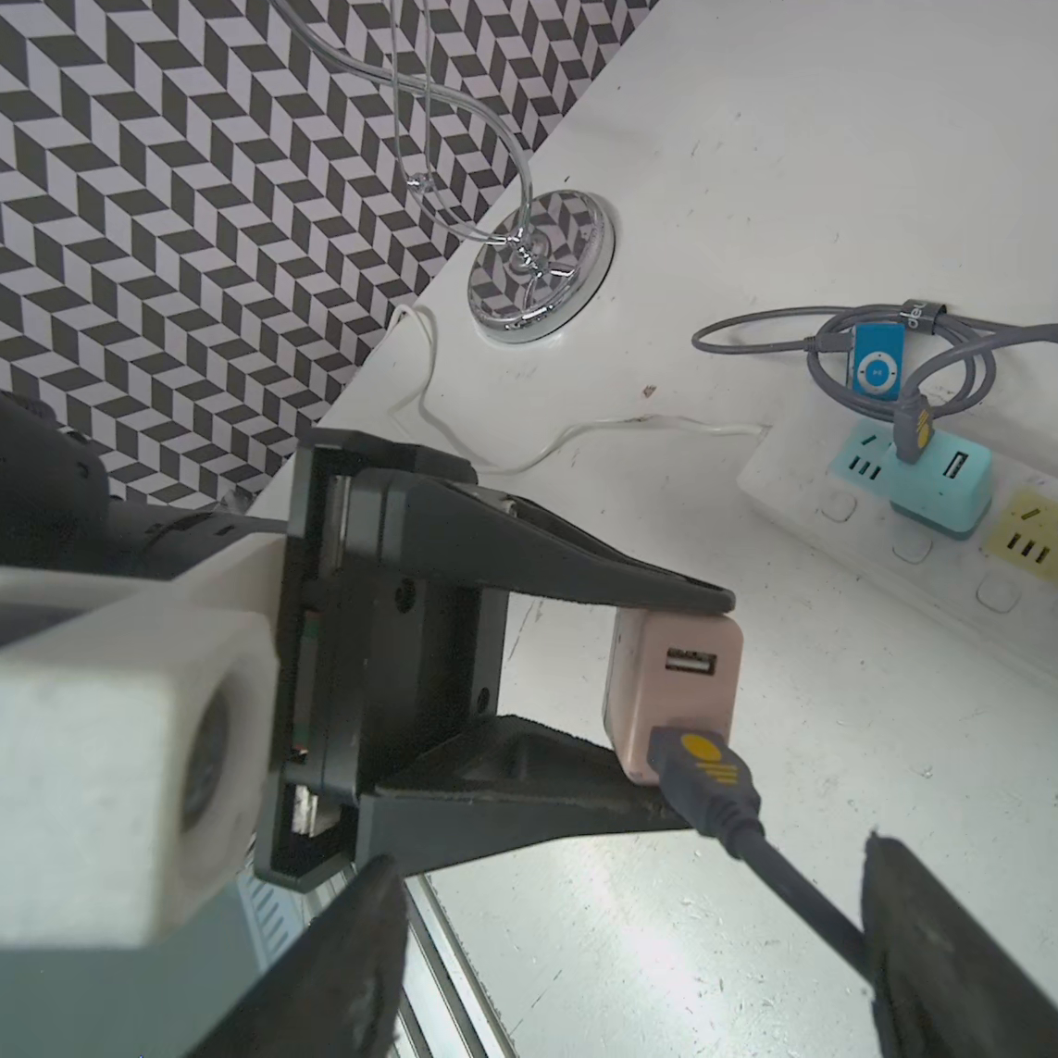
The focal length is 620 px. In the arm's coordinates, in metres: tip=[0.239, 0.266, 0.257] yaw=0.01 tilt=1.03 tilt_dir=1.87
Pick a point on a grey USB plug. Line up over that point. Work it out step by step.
Grey USB plug: pixel (703, 780)
Spot straight below the gripper: (825, 890)
Gap right in the picture ~ 0.007 m (as if seen from straight overhead; perspective puts the point's pixel left of the landing spot)
Gap up in the picture ~ 0.017 m
Picture right, in the arm's axes = (cos(yaw), sin(yaw)) = (cos(0.01), sin(0.01)) = (1.000, 0.010)
Picture up, in the arm's axes = (-sin(yaw), cos(yaw)) = (-0.010, 1.000)
Move = gap right * picture right + gap up * picture up = 0.007 * (1.000, 0.010) + 0.017 * (-0.010, 1.000) = (0.007, 0.017) m
Goal = tip + move = (0.239, 0.266) + (0.007, 0.017) = (0.246, 0.283) m
Length of the move = sqrt(0.007**2 + 0.017**2) = 0.018 m
Lined up already (within 0.02 m)? 0.018 < 0.02, so yes
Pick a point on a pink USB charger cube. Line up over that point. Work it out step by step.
Pink USB charger cube: pixel (668, 688)
Spot straight below the gripper: (825, 890)
Gap right in the picture ~ -0.003 m
Gap up in the picture ~ 0.037 m
Picture right, in the arm's axes = (cos(yaw), sin(yaw)) = (cos(0.01), sin(0.01)) = (1.000, 0.010)
Picture up, in the arm's axes = (-sin(yaw), cos(yaw)) = (-0.010, 1.000)
Move = gap right * picture right + gap up * picture up = -0.003 * (1.000, 0.010) + 0.037 * (-0.010, 1.000) = (-0.003, 0.037) m
Goal = tip + move = (0.239, 0.266) + (-0.003, 0.037) = (0.236, 0.303) m
Length of the move = sqrt((-0.003)**2 + 0.037**2) = 0.037 m
Lined up already (within 0.02 m)? 0.037 >= 0.02, so no
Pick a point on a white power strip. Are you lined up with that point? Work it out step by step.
White power strip: pixel (840, 512)
Spot straight below the gripper: (825, 890)
Gap right in the picture ~ 0.040 m
Gap up in the picture ~ 0.165 m
Picture right, in the arm's axes = (cos(yaw), sin(yaw)) = (cos(0.01), sin(0.01)) = (1.000, 0.010)
Picture up, in the arm's axes = (-sin(yaw), cos(yaw)) = (-0.010, 1.000)
Move = gap right * picture right + gap up * picture up = 0.040 * (1.000, 0.010) + 0.165 * (-0.010, 1.000) = (0.038, 0.165) m
Goal = tip + move = (0.239, 0.266) + (0.038, 0.165) = (0.277, 0.431) m
Length of the move = sqrt(0.038**2 + 0.165**2) = 0.169 m
Lined up (within 0.02 m)? 0.169 >= 0.02, so no
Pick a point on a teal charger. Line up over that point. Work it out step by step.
Teal charger: pixel (944, 489)
Spot straight below the gripper: (825, 890)
Gap right in the picture ~ 0.086 m
Gap up in the picture ~ 0.153 m
Picture right, in the arm's axes = (cos(yaw), sin(yaw)) = (cos(0.01), sin(0.01)) = (1.000, 0.010)
Picture up, in the arm's axes = (-sin(yaw), cos(yaw)) = (-0.010, 1.000)
Move = gap right * picture right + gap up * picture up = 0.086 * (1.000, 0.010) + 0.153 * (-0.010, 1.000) = (0.084, 0.154) m
Goal = tip + move = (0.239, 0.266) + (0.084, 0.154) = (0.323, 0.420) m
Length of the move = sqrt(0.084**2 + 0.154**2) = 0.175 m
Lined up already (within 0.02 m)? 0.175 >= 0.02, so no
